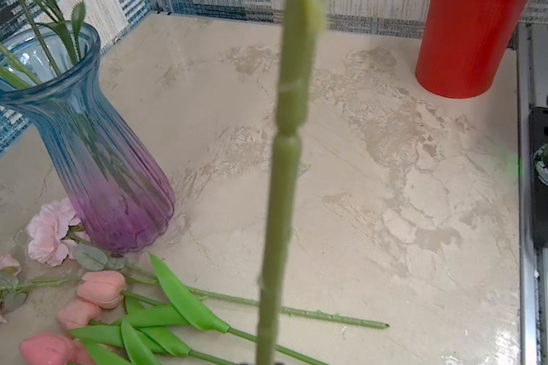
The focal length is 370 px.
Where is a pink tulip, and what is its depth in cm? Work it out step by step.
Location: (45, 351)
Opposite edges: (19, 346), (66, 362)
Span in the image = sqrt((66 - 19)^2 + (362 - 346)^2) = 50 px
True span: about 4.4 cm
Depth = focal length * true span / span in the image = 370 * 4.4 / 50 = 32.6 cm
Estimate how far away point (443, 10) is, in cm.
46.3
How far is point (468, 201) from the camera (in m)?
0.417
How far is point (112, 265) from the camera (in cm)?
40.3
